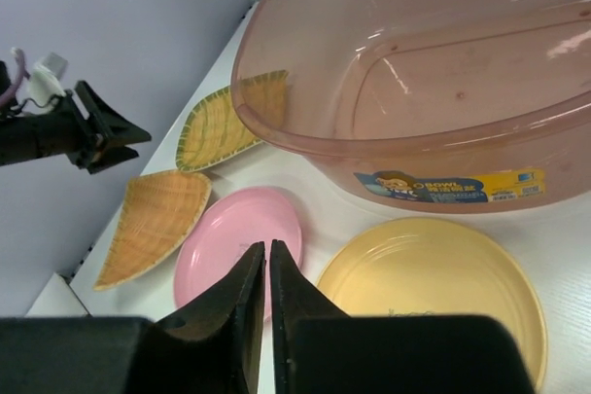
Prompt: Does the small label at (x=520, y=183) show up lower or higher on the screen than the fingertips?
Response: higher

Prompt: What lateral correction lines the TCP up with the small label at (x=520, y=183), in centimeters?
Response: right 18.0 cm

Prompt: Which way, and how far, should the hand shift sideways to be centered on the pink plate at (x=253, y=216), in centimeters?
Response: left 3.2 cm

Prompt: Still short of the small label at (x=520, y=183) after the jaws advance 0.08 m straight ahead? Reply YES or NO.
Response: YES

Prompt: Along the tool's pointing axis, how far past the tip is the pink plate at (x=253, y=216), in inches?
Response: 9.1 in

